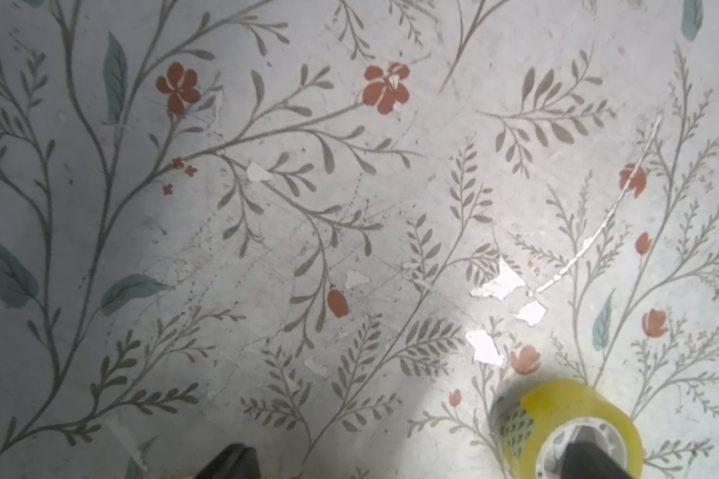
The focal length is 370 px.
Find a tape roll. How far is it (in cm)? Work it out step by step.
Position in the image: (554, 414)
Opposite edges: (513, 474), (616, 407)
Size in pixels = √((616 - 513)² + (474 - 407)²) = 123 px
Actual size ≈ 4.5 cm
Distance from the camera = focal length · actual size / size in pixels = 370 · 4.5 / 123 = 13.5 cm
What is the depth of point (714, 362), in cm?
15.8
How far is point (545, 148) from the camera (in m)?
0.145
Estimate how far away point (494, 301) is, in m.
0.149
